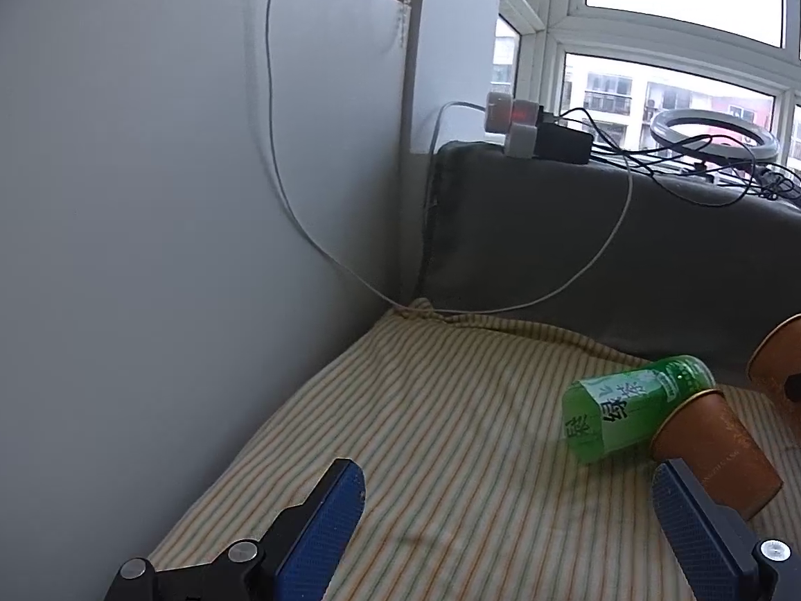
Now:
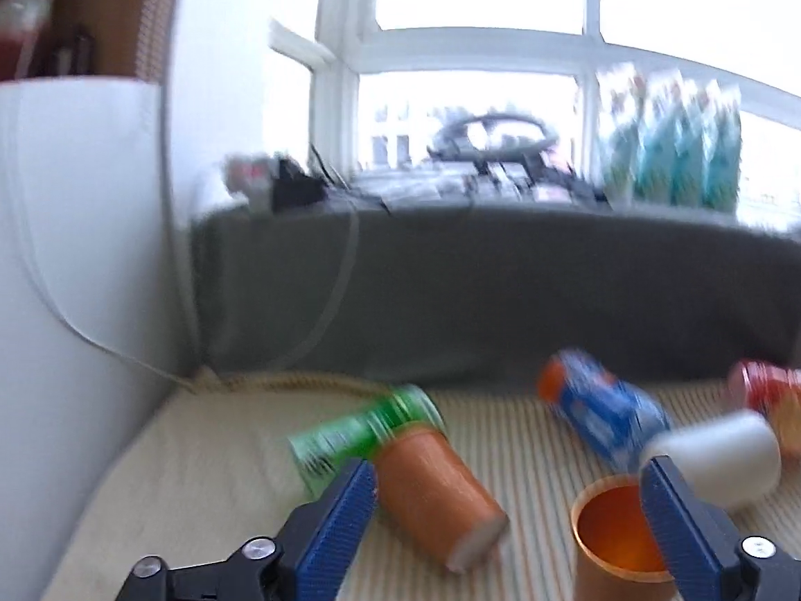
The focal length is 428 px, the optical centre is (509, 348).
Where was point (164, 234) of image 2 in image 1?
[396, 155]
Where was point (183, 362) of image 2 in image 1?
[389, 287]
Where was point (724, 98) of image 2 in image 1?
out of view
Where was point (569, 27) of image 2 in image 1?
[768, 38]
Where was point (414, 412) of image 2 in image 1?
[699, 378]
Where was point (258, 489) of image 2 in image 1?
[509, 427]
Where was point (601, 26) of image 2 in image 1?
[800, 47]
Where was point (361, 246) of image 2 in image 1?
[629, 210]
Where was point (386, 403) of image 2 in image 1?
[674, 365]
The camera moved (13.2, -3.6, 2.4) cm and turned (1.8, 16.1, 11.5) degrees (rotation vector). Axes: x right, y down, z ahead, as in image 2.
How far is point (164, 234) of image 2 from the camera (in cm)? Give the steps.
In image 1: (396, 155)
Lens distortion: too large to triangulate
Estimated depth ≈ 40.4 cm
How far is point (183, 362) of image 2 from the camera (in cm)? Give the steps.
In image 1: (389, 287)
Lens distortion: too large to triangulate
Estimated depth ≈ 45.5 cm
